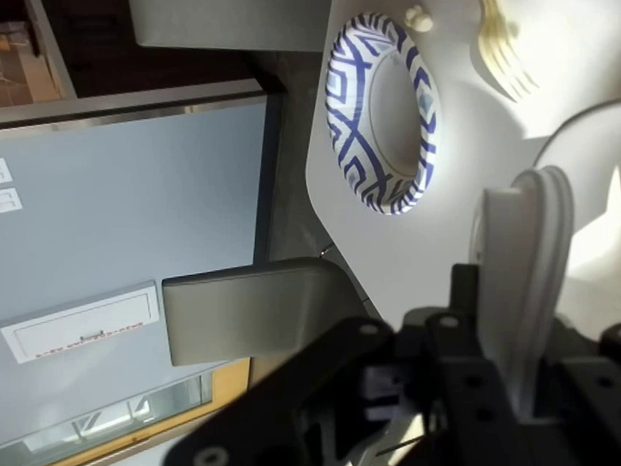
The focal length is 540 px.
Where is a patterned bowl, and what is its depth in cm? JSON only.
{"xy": [377, 96], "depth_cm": 46.1}
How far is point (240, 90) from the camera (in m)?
2.355
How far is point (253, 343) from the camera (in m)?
1.509
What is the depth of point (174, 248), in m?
2.599
